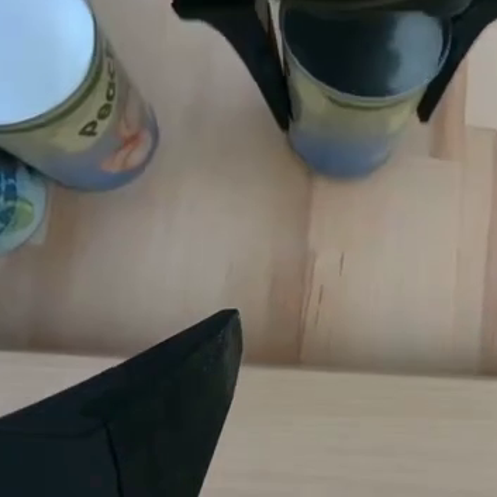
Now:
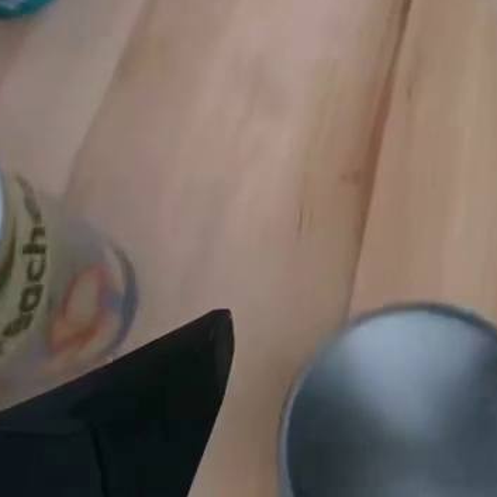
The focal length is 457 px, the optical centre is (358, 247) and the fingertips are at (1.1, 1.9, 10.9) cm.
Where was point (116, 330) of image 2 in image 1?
[148, 149]
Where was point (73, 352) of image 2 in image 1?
[126, 154]
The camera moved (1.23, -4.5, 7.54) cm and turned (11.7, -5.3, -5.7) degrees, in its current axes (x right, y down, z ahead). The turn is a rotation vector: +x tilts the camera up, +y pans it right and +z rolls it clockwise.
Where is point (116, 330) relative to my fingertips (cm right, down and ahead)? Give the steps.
Match in image 1: (148, 149)
Lens distortion: small
With the camera's turn undone = (148, 149) rotated by (-11.7, 5.3, 5.7) degrees = (207, 228)
Parallax in y = 228 - 330 = -102 px
Pixels from centre = 228 - 247 = -19 px
Depth = (focal length × move down - pixels from centre × move ahead) / parallax = (457 × (-4.5) - (-19) × 7.54) / (-102) = (-2056.5 - (-143.26)) / (-102) = -1913.24 / (-102) = 18.8 cm
Right of the camera = (x - centre x) × depth / focal length = (116 - 358) × 18.8 / 457 = -10.0 cm
Down from the camera = (y - centre y) × depth / focal length = (330 - 247) × 18.8 / 457 = 3.4 cm
From the fingertips = (right, down, depth) - fingertips = (-10.0, 3.4, 18.8) - (1.1, 1.9, 10.9) = (-11.1, 1.5, 7.9) cm
If I closed now, would that point be between the fingertips? no
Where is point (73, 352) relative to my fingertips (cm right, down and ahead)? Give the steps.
Match in image 1: (126, 154)
Lens distortion: small
With the camera's turn undone = (126, 154) rotated by (-11.7, 5.3, 5.7) degrees = (187, 231)
Parallax in y = 231 - 352 = -121 px
Pixels from centre = 231 - 247 = -16 px
Depth = (focal length × move down - pixels from centre × move ahead) / parallax = (457 × (-4.5) - (-16) × 7.54) / (-121) = (-2056.5 - (-120.64)) / (-121) = -1935.86 / (-121) = 16.0 cm
Right of the camera = (x - centre x) × depth / focal length = (73 - 358) × 16.0 / 457 = -10.0 cm
Down from the camera = (y - centre y) × depth / focal length = (352 - 247) × 16.0 / 457 = 3.7 cm
From the fingertips = (right, down, depth) - fingertips = (-10.0, 3.7, 16.0) - (1.1, 1.9, 10.9) = (-11.1, 1.8, 5.1) cm
If I closed now, would that point be between the fingertips? no
